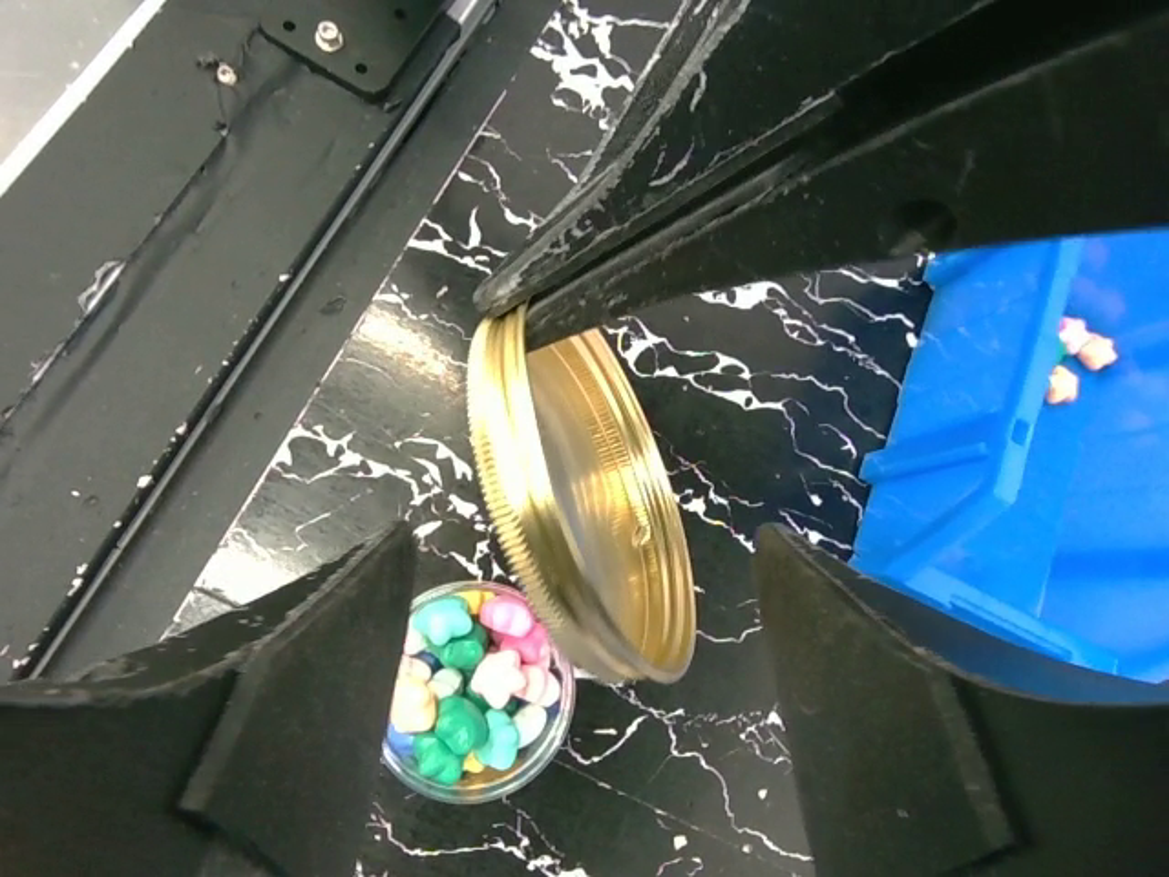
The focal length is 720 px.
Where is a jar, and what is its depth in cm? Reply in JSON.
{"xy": [494, 784], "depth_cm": 28.1}
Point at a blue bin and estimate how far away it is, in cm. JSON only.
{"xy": [952, 525], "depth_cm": 31.1}
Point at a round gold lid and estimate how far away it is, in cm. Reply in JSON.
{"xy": [614, 497], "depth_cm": 17.7}
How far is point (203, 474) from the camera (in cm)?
32.5
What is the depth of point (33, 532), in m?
0.30
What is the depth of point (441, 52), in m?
0.39
